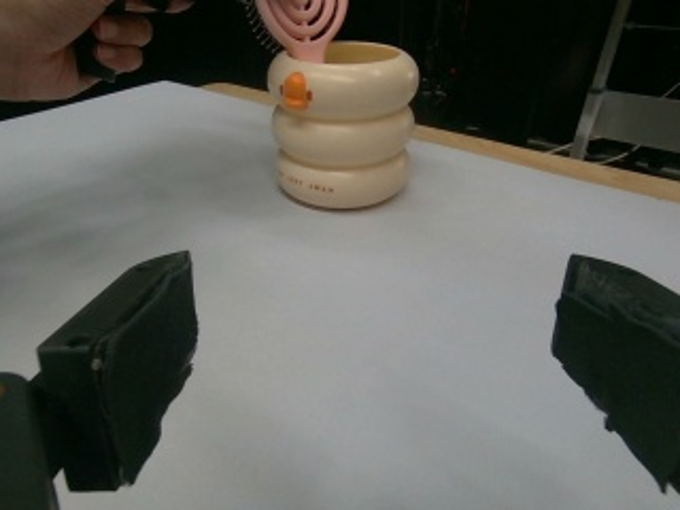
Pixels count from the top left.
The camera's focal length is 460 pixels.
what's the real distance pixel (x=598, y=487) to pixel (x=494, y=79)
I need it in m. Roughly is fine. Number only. 1.93
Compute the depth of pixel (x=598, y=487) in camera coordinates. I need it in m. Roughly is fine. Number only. 0.17
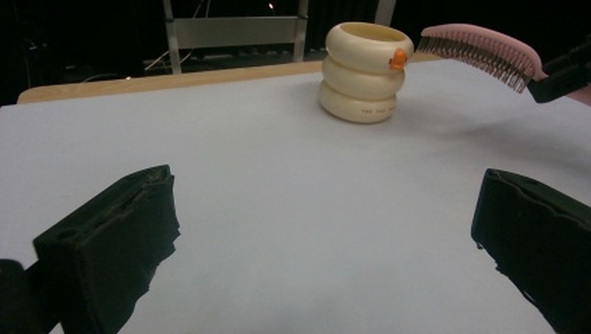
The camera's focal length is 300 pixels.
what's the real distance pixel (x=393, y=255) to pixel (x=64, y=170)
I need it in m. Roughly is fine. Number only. 0.28
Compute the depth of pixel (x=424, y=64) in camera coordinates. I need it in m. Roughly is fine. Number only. 0.59
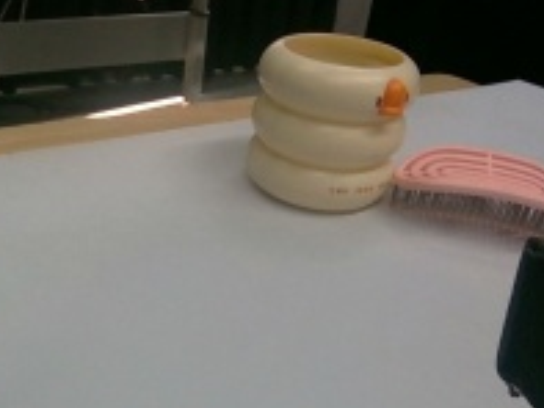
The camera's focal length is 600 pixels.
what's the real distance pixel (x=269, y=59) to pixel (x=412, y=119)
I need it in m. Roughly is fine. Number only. 0.25
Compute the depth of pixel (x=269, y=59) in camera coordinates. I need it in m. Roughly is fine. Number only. 0.40
